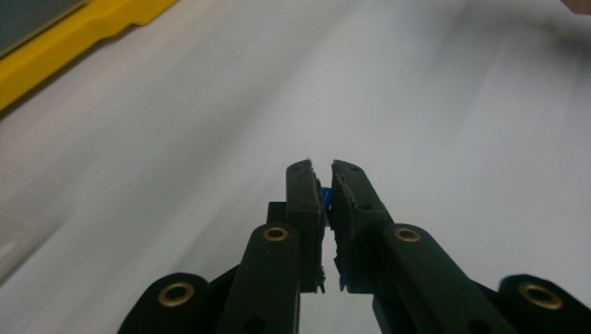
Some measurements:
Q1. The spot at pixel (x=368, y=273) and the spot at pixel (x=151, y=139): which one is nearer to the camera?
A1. The spot at pixel (x=368, y=273)

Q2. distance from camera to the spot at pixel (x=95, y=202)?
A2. Roughly 16 cm

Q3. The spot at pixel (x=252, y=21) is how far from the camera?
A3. Roughly 23 cm

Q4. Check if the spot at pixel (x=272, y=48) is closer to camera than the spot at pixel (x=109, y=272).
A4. Nope

